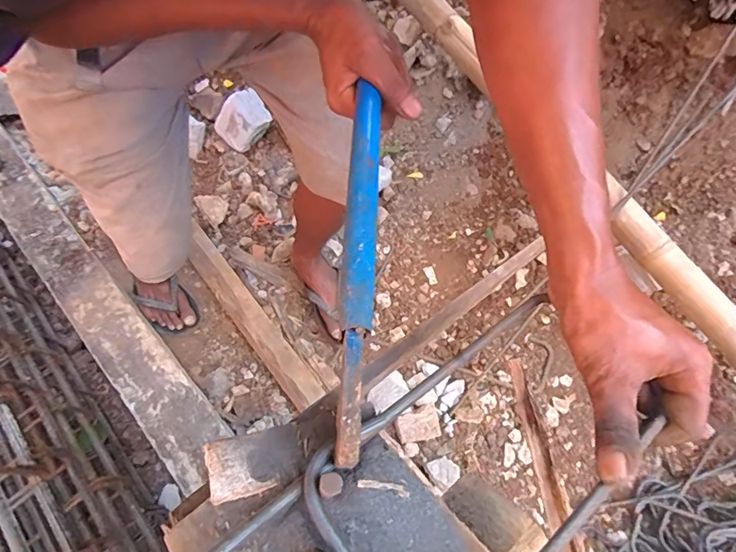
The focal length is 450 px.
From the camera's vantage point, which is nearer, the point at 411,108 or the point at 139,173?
the point at 411,108

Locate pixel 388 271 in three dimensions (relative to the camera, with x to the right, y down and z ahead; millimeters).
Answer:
(52, -12, 1133)

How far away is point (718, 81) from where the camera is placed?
39.44 inches

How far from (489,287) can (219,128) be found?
969 millimetres

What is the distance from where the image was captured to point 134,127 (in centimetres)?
56.0

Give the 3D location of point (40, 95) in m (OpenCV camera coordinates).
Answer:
(-0.373, -0.206, 0.505)

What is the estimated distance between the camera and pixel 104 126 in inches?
21.30

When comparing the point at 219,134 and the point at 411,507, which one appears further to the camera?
the point at 219,134

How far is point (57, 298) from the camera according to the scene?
3.409ft

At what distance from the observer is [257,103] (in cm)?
127.5

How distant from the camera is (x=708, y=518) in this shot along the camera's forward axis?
0.890 m

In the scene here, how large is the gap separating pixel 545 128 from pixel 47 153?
576 mm

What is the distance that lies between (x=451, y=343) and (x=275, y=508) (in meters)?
0.867

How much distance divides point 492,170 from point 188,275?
2.633 ft

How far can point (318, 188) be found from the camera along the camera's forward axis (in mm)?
662

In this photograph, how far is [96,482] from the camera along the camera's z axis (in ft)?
2.265

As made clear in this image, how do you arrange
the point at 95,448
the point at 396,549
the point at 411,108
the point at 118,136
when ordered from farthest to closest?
the point at 95,448 → the point at 118,136 → the point at 411,108 → the point at 396,549

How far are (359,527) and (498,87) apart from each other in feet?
0.956

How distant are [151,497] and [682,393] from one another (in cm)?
90.3

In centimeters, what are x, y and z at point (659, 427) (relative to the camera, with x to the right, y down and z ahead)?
(19.3, 10.0, 30.5)

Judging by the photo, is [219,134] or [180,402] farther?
[219,134]

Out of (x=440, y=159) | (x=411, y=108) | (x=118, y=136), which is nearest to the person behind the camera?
(x=411, y=108)

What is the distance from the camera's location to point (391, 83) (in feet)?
1.229
